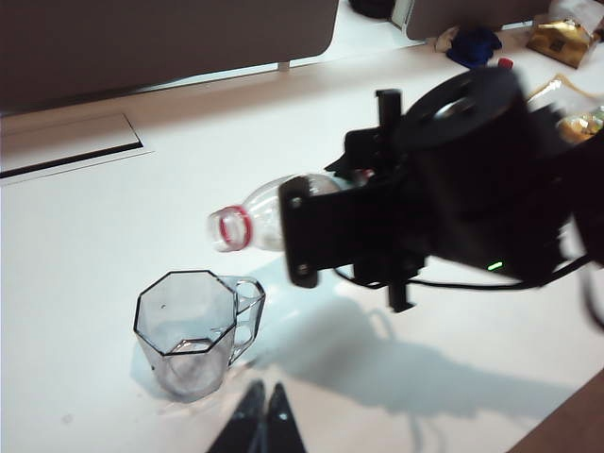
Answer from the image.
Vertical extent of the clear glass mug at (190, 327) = 10 cm
